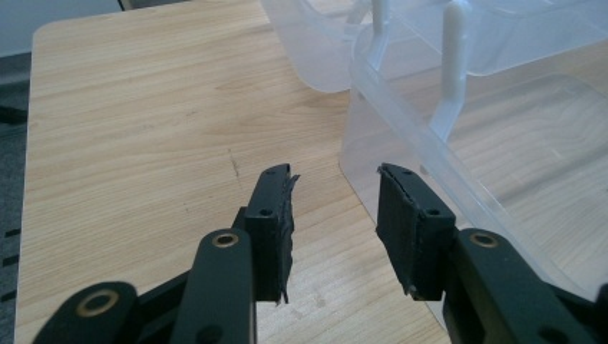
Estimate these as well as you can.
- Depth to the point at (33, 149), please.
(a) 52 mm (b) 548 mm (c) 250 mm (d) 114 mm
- c
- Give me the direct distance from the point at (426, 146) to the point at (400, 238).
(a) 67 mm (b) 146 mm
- a
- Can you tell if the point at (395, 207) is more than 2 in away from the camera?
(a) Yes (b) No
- a
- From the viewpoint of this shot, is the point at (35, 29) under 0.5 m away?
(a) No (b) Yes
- a
